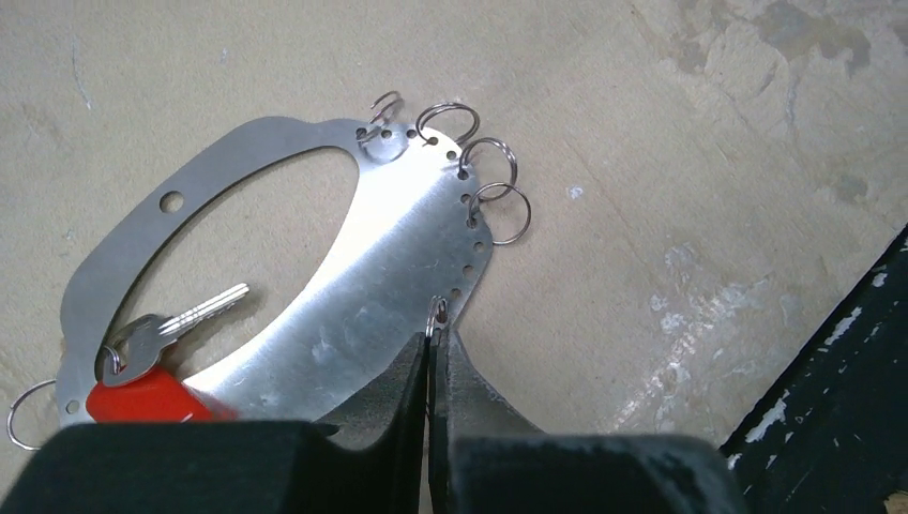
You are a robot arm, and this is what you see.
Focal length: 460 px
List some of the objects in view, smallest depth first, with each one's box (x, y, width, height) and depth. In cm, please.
- red key tag: [86, 365, 144, 57], 14.3 cm
- silver key: [102, 284, 147, 103], 15.4 cm
- metal key holder plate: [57, 117, 436, 309], 16.8 cm

